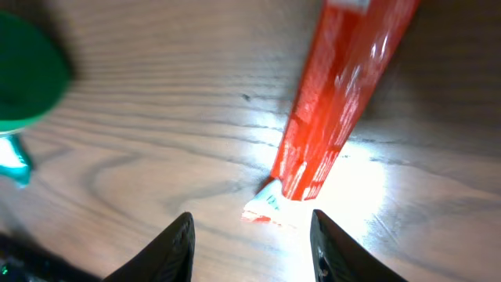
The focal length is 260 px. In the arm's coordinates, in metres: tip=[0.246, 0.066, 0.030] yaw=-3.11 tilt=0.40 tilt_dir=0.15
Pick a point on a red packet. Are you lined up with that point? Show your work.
Red packet: pixel (362, 24)
Going straight down, the gripper lands at: (277, 178)
Offset right in the picture ≈ 0.026 m
Offset up in the picture ≈ 0.070 m
Picture right, in the arm's axes = (cos(yaw), sin(yaw)) = (cos(-3.11), sin(-3.11)) = (-1.000, -0.032)
Picture up, in the arm's axes = (-sin(yaw), cos(yaw)) = (0.032, -1.000)
Move = offset right · picture right + offset up · picture up = 0.026 · (-1.000, -0.032) + 0.070 · (0.032, -1.000) = (-0.024, -0.071) m
Target = tip + move = (0.246, 0.066) + (-0.024, -0.071) = (0.222, -0.005) m
Distance to move = √((-0.024)² + (-0.071)²) = 0.075 m
Lined up (within 0.02 m)? 0.075 ≥ 0.02, so no
